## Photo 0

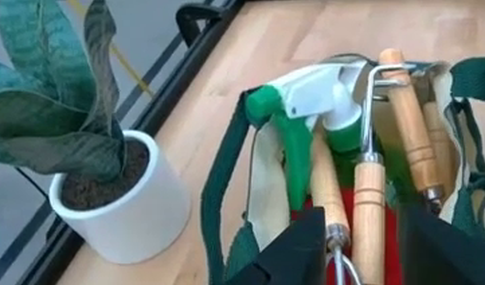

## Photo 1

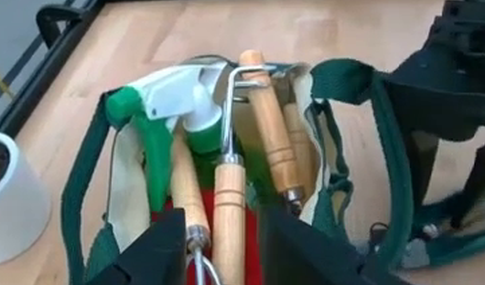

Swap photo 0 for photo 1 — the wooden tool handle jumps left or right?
left
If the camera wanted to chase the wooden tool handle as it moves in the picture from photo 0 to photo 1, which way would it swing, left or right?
left
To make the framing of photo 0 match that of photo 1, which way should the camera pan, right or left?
right
